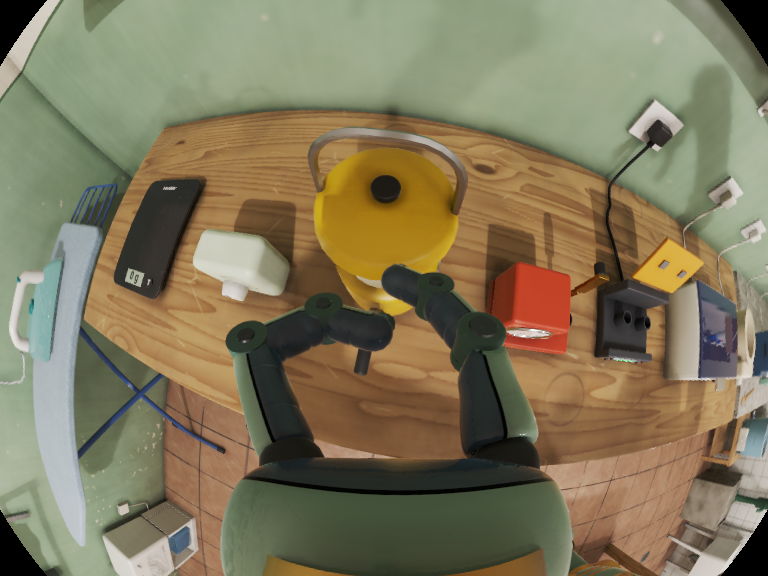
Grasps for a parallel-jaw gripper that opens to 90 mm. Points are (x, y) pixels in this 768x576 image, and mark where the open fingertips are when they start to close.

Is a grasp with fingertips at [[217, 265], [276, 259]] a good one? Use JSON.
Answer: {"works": false, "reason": "finger_hits_object"}

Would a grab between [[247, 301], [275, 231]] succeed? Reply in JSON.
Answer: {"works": true}

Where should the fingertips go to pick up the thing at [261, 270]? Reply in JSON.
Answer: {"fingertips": [[229, 293], [249, 230]]}

